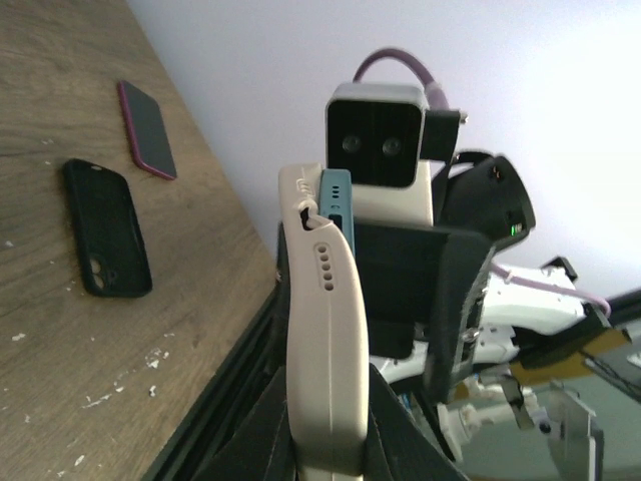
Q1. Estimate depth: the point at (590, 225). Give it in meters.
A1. Roughly 0.699 meters.

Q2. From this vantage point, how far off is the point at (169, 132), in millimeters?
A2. 615 millimeters, roughly.

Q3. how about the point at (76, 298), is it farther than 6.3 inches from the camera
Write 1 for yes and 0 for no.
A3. 1

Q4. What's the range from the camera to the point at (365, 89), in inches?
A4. It's 7.0 inches away.

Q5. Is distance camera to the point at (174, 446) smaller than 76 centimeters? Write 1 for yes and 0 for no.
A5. 1

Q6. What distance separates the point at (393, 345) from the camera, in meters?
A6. Looks like 0.199 meters.

